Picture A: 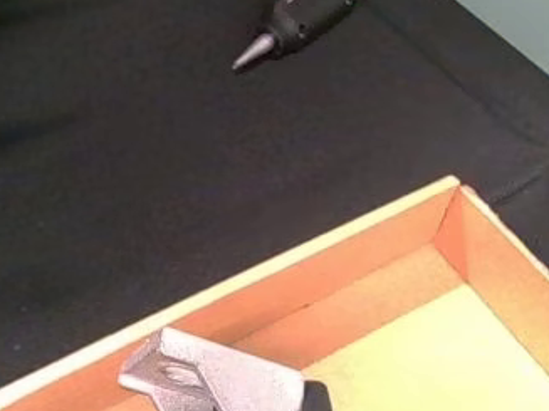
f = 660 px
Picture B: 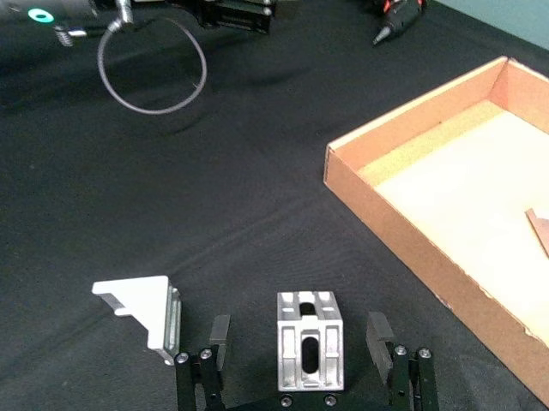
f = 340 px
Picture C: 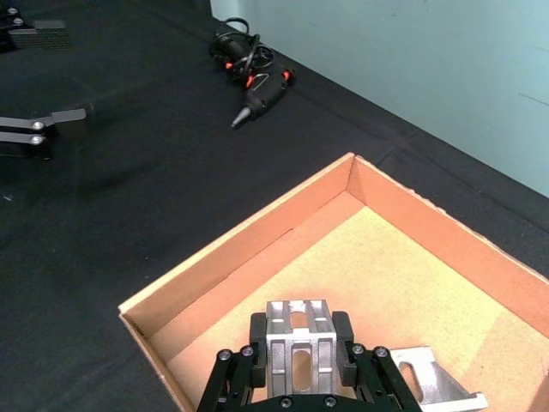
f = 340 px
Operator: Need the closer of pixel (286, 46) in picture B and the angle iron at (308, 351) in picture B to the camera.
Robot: The angle iron at (308, 351) in picture B
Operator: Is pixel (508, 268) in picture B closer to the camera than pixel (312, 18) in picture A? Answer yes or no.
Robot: Yes
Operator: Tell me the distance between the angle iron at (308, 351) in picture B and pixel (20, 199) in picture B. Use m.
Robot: 0.247 m
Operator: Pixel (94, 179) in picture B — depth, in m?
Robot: 0.273 m
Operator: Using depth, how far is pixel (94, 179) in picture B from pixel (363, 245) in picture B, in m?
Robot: 0.217 m
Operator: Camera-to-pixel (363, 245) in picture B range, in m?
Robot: 0.233 m
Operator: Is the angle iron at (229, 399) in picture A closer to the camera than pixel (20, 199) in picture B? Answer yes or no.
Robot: Yes
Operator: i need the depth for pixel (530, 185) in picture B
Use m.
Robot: 0.260 m
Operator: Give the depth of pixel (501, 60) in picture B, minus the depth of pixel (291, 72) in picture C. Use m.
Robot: -0.107 m
